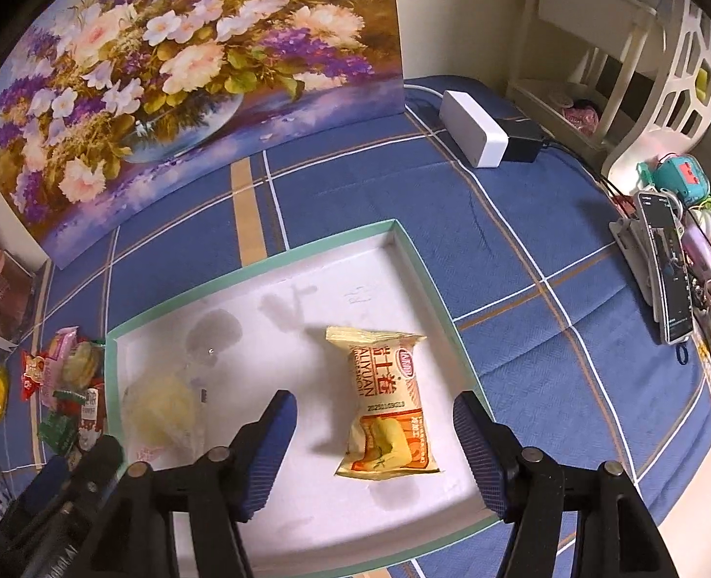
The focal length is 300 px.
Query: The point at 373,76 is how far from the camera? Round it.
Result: 30 cm
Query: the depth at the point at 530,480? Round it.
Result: 6 cm
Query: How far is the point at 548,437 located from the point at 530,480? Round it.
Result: 16 cm
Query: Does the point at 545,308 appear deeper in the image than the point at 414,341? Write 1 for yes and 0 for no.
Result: 1
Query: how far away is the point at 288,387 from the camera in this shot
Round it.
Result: 21 cm
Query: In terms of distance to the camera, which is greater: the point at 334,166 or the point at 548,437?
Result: the point at 334,166
